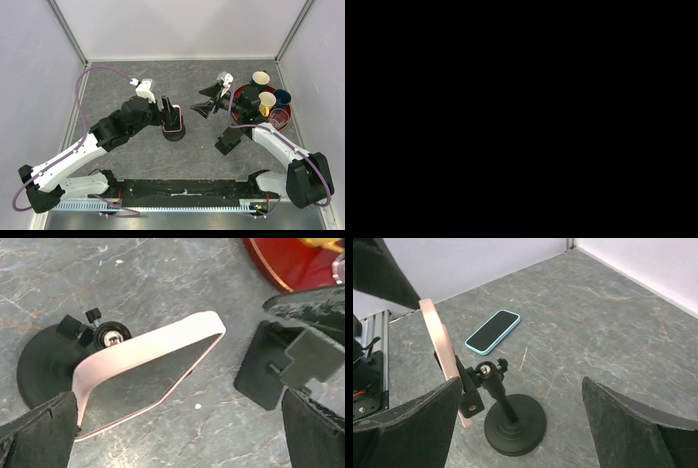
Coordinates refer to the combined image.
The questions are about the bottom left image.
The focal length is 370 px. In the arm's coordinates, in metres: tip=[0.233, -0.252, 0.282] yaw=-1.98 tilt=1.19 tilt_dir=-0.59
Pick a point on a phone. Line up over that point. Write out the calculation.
Phone: pixel (145, 368)
Going straight down, the gripper lands at: (116, 421)
Gap right in the picture ≈ -0.008 m, after correcting for the viewing angle (in raw pixels, the point is right of the landing spot)
Gap up in the picture ≈ 0.017 m
Picture right, in the arm's axes = (cos(yaw), sin(yaw)) = (cos(-1.98), sin(-1.98)) = (-0.398, -0.917)
Picture up, in the arm's axes = (-sin(yaw), cos(yaw)) = (0.917, -0.398)
Move = gap right × picture right + gap up × picture up = -0.008 × (-0.398, -0.917) + 0.017 × (0.917, -0.398) = (0.019, 0.001) m
Target = tip + move = (0.233, -0.252) + (0.019, 0.001) = (0.252, -0.251) m
Length of the move = √(0.019² + 0.001²) = 0.019 m
Lined up already (within 0.02 m)? 0.019 < 0.02, so yes
